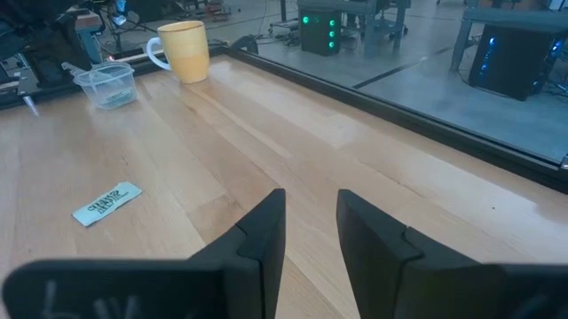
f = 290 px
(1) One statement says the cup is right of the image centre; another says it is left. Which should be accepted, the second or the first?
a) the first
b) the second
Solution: b)
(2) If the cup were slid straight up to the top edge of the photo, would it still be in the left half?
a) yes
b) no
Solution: a)
